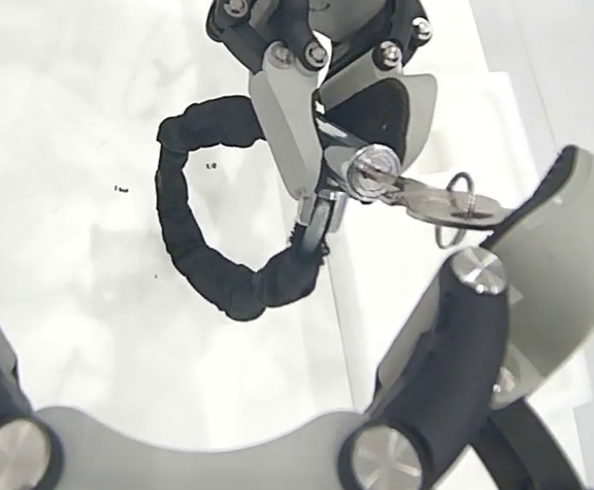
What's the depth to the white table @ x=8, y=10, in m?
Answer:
about 0.375 m
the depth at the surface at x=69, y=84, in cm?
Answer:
about 39.5 cm
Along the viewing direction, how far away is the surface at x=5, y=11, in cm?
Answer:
about 37.4 cm
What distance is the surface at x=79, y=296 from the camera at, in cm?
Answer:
about 40.2 cm
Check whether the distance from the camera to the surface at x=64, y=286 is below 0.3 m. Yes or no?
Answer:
no
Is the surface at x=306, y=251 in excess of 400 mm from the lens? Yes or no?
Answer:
no
